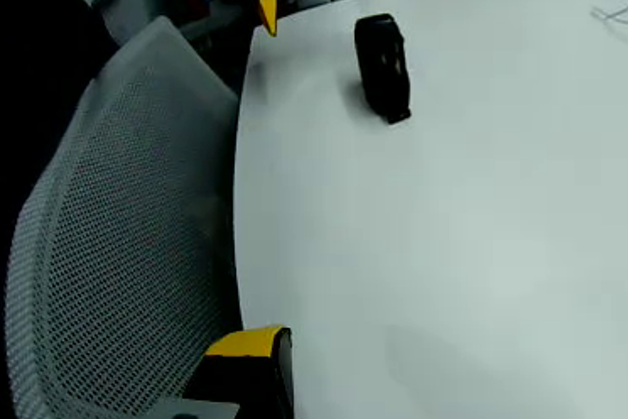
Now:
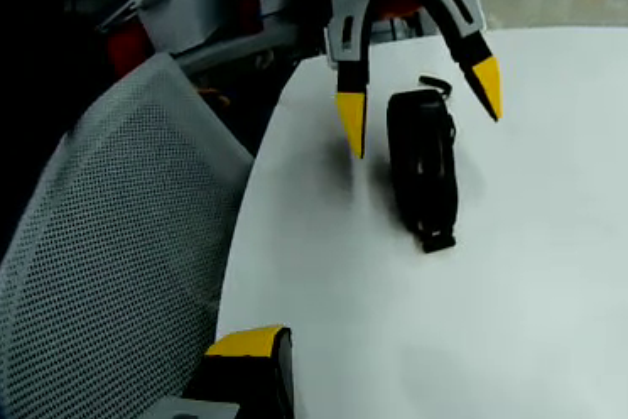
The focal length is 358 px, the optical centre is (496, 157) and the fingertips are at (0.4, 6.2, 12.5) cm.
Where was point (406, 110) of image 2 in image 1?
[367, 28]
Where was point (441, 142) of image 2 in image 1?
[396, 44]
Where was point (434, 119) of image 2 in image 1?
[389, 29]
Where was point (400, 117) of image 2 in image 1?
[364, 34]
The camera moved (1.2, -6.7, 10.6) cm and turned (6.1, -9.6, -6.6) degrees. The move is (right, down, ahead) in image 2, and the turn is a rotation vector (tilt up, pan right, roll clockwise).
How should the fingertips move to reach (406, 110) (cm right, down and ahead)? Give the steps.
Match in image 1: (367, 28)
Lens distortion: too large to triangulate
Depth ≈ 24.8 cm
Right of the camera ≈ -6.4 cm
Down from the camera ≈ -3.3 cm
Offset = (right, down, depth) - fingertips = (-6.4, -3.3, 24.8) - (0.4, 6.2, 12.5) = (-6.8, -9.5, 12.3) cm
Between the fingers? no
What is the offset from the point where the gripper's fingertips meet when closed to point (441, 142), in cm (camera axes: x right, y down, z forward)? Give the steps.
Match in image 1: (396, 44)
Lens distortion: too large to triangulate
Depth ≈ 24.6 cm
Right of the camera = (x - centre x) * depth / focal length = (441 - 496) * 24.6 / 358 = -3.8 cm
Down from the camera = (y - centre y) * depth / focal length = (142 - 157) * 24.6 / 358 = -1.0 cm
Offset = (right, down, depth) - fingertips = (-3.8, -1.0, 24.6) - (0.4, 6.2, 12.5) = (-4.2, -7.2, 12.1) cm
Between the fingers? no
